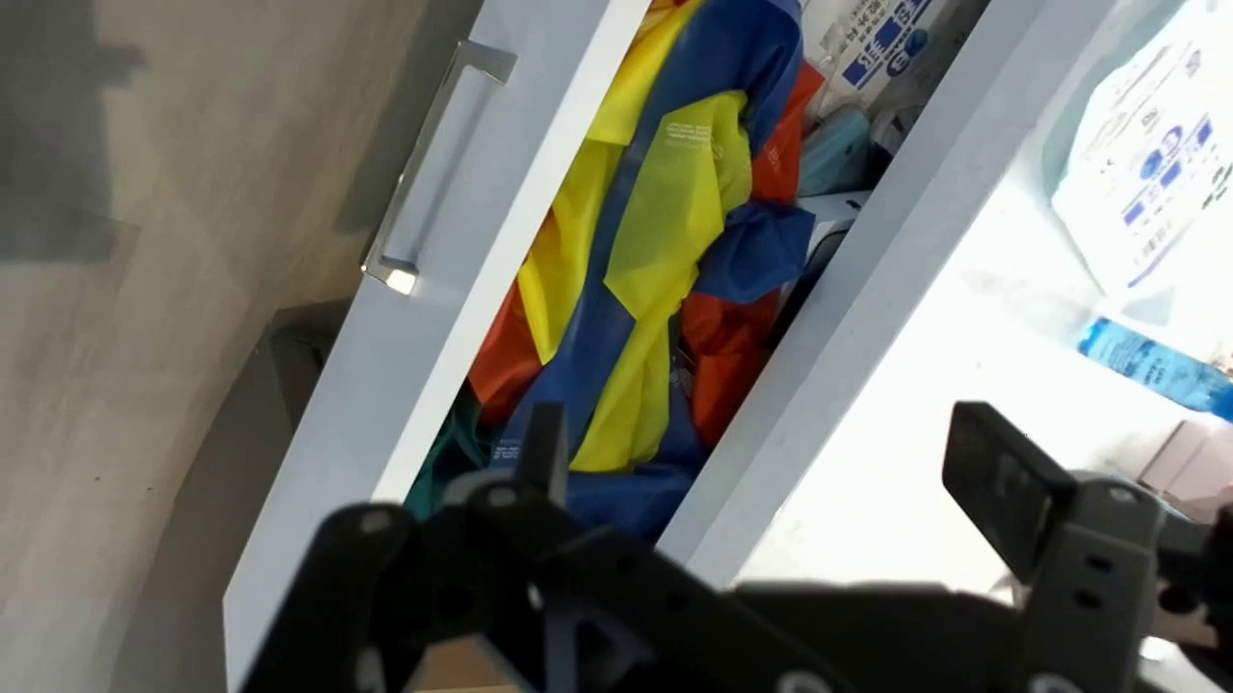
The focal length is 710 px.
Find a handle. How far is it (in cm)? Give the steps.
Pixel: (482, 65)
Edge pixels: (383, 282), (489, 47)
Size in the image = sqrt((489 - 383)^2 + (282 - 47)^2) = 258 px
Real size ≈ 11.6 cm
Depth = focal length * real size / size in the image = 710 * 11.6 / 258 = 31.9 cm
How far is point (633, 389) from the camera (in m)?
0.427
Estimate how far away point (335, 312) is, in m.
1.190
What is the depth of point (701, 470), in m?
0.505
